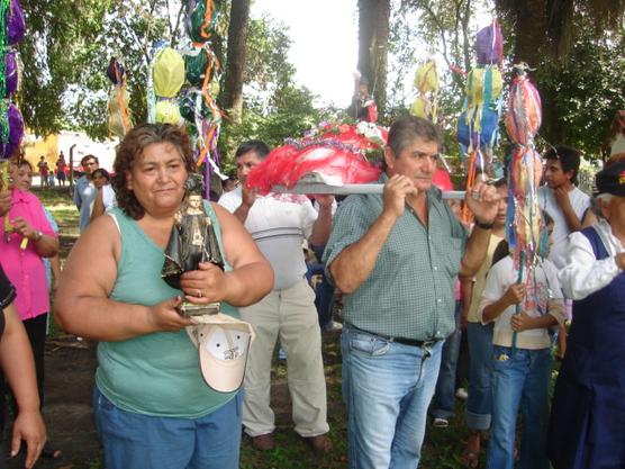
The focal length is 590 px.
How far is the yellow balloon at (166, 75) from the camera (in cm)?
288.3
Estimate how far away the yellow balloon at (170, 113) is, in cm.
294.5
